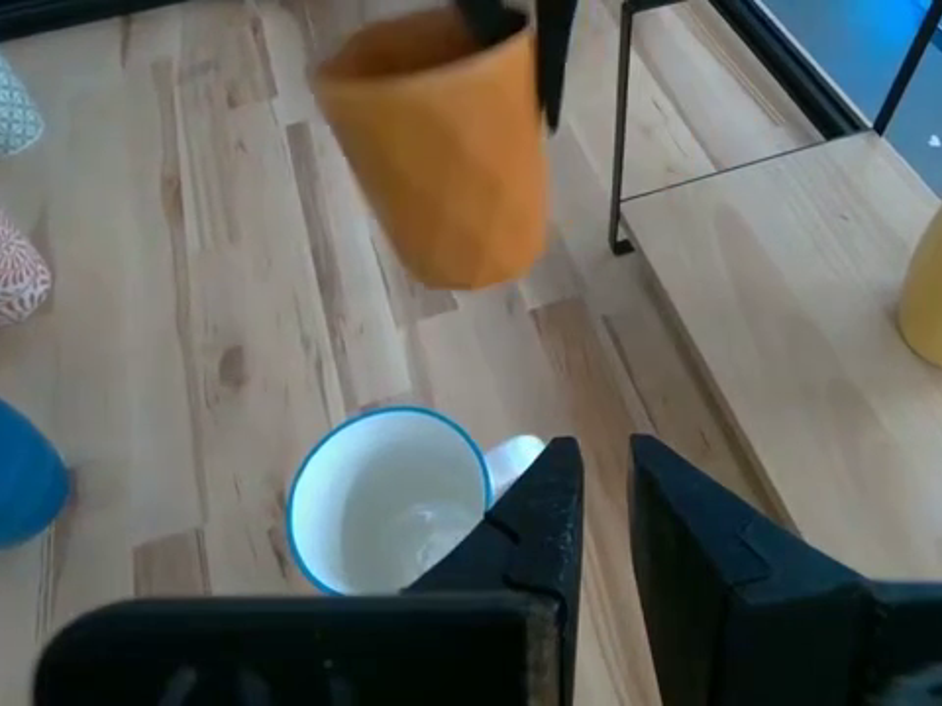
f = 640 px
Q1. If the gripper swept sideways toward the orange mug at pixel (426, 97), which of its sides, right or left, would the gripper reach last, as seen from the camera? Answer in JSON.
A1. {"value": "left"}

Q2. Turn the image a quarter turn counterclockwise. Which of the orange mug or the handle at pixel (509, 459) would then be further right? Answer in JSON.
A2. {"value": "the handle"}

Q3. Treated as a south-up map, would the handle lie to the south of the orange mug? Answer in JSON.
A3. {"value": "no"}

